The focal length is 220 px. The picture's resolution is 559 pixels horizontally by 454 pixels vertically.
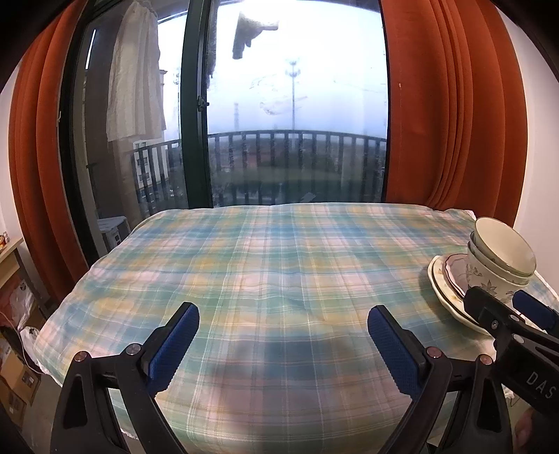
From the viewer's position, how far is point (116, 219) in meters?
1.327

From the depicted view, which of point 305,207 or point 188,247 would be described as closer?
point 188,247

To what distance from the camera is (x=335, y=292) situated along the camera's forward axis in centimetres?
30.4

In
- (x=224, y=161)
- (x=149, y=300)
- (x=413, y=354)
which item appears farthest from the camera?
(x=224, y=161)

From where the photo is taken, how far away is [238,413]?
15.0 cm

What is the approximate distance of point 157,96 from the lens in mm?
646

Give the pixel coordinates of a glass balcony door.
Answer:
[196, 105]

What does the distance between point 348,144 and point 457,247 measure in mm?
536

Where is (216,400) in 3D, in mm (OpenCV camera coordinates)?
(-63, 151, 160)

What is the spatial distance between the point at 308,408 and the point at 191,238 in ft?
1.354

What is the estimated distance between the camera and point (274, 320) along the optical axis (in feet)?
0.846

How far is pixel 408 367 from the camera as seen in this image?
2.43 inches

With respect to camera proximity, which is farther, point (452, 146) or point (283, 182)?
point (283, 182)

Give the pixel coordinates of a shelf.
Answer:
[8, 264]

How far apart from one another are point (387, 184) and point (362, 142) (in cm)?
19.8

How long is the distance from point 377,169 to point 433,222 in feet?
1.088

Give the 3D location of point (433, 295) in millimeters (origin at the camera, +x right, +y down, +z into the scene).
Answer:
(246, 83, 279)

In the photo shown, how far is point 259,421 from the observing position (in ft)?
0.474

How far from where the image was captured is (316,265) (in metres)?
0.365
